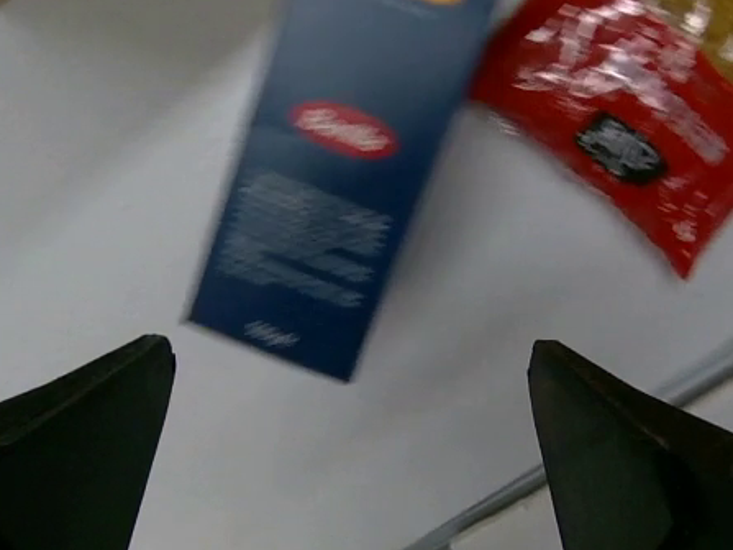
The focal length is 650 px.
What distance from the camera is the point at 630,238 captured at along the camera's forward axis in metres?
0.382

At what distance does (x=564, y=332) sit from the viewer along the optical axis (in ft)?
1.309

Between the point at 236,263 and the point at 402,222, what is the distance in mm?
68

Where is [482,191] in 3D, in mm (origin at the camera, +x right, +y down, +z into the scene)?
(69, -49, 381)

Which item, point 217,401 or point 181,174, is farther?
point 217,401

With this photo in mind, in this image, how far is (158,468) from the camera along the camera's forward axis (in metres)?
0.445

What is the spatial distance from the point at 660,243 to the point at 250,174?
23.5cm

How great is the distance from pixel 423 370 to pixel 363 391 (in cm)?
4.2

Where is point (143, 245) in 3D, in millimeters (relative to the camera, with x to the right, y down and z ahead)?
(-140, -19, 405)

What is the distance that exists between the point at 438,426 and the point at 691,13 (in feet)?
0.898

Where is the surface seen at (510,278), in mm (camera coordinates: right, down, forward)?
(88, 2, 393)

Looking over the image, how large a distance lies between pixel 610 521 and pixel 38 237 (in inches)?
15.81

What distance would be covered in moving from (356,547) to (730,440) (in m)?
0.405

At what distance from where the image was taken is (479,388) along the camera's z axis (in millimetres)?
412

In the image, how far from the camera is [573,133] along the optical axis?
33.3 cm

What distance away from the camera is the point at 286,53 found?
0.236 m

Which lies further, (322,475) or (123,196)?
(322,475)

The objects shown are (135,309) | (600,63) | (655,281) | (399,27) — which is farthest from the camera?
(135,309)

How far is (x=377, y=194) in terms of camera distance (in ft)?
0.808

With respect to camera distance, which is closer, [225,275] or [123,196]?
[225,275]

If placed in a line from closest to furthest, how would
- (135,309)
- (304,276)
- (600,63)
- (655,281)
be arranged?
1. (304,276)
2. (600,63)
3. (655,281)
4. (135,309)

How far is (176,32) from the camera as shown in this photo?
37.1 centimetres

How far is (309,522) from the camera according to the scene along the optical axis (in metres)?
0.447
